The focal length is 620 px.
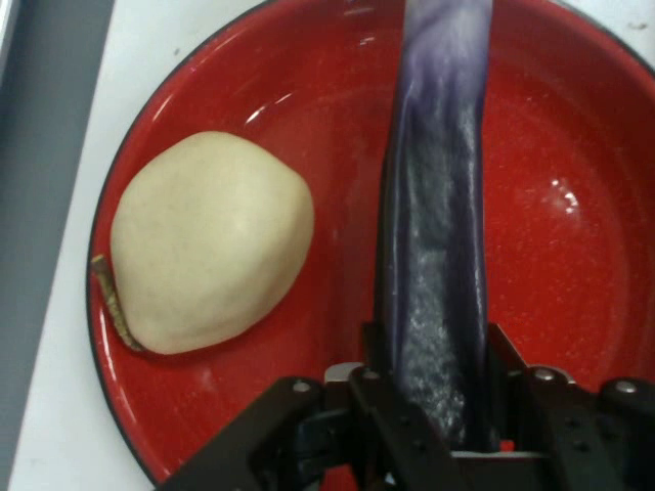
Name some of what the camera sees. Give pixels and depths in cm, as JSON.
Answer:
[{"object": "red plate", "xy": [572, 224], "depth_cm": 25.5}, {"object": "eggplant", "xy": [434, 224], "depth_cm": 17.5}]

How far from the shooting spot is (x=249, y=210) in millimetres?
220

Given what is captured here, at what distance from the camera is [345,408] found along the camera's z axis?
0.439ft

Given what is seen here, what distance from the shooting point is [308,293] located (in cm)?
27.1

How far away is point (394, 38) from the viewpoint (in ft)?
0.911

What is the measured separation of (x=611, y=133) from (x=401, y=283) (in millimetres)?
129

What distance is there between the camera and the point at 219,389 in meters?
0.268

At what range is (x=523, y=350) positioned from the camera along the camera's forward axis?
25.0cm

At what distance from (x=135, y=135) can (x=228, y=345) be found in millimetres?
98

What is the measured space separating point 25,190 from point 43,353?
0.083 m

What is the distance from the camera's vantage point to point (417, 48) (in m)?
0.183

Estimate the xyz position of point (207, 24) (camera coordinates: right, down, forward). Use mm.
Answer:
(-59, -108, 305)

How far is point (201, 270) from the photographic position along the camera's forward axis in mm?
219

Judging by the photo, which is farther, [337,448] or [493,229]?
[493,229]

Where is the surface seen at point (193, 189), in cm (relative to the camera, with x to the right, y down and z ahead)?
(-4.8, -2.0, 22.3)

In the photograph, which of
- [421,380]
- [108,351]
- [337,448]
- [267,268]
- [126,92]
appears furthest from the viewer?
[126,92]

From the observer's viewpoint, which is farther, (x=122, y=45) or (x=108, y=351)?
(x=122, y=45)

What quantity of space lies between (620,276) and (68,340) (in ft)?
0.793
